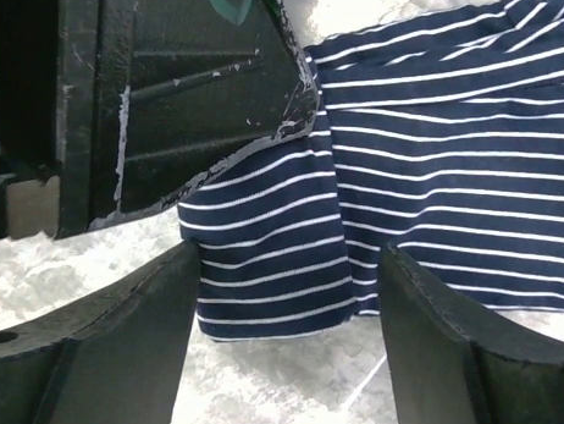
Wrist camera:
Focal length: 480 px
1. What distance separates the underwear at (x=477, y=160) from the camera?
Approx. 146 mm.
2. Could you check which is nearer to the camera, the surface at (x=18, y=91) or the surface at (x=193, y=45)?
The surface at (x=18, y=91).
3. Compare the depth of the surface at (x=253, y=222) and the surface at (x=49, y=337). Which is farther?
The surface at (x=253, y=222).
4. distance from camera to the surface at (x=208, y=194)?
Approx. 146 mm.
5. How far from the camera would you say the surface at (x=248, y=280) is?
Approx. 152 mm.
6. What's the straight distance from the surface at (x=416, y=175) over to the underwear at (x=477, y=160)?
Approx. 20 mm.
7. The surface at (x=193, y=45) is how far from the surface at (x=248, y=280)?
Approx. 81 mm.
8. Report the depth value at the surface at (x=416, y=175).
Approx. 148 mm.
